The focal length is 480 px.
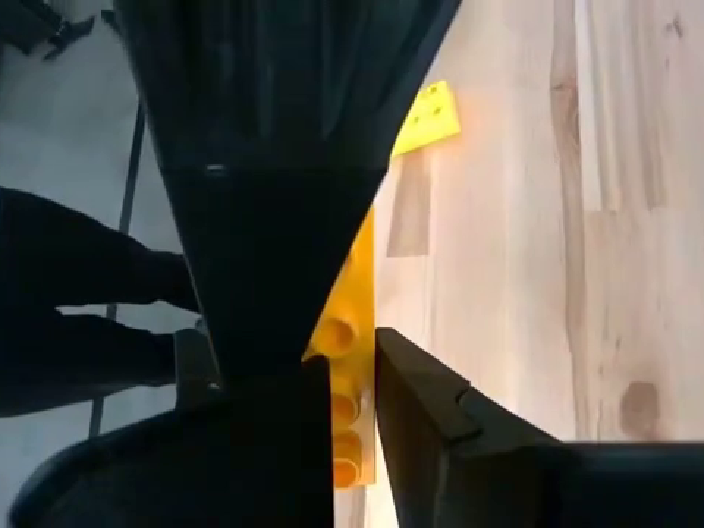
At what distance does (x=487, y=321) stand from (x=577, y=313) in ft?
0.163

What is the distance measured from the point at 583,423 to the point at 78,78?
299.2cm

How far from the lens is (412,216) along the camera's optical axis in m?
0.334

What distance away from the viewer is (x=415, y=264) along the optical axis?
0.325 metres

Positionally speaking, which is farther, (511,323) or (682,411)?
(511,323)

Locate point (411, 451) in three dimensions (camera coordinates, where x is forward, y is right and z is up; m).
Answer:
(0.075, 0.009, -0.029)

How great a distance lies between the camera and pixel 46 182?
248.6 cm

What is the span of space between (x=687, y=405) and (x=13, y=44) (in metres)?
3.678

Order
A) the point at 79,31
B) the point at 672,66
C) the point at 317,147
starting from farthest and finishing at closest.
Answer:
the point at 79,31 > the point at 672,66 > the point at 317,147

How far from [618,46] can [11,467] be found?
2852mm

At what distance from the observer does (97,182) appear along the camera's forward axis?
86.64 inches

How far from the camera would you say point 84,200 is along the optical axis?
223.8 centimetres

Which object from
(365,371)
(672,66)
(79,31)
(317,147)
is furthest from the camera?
(79,31)

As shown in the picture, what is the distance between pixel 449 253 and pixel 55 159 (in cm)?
279.5

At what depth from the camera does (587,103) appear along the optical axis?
0.948 feet

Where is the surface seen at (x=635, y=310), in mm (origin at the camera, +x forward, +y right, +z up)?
(255, 150, -24)

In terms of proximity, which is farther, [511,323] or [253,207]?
[511,323]

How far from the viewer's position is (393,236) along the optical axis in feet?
1.109

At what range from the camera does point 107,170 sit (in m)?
2.173

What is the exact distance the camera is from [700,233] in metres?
0.248

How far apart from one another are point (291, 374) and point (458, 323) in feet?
0.806

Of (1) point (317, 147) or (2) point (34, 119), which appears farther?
(2) point (34, 119)

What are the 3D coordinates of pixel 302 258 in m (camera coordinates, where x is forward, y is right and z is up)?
(0.068, -0.007, 0.001)
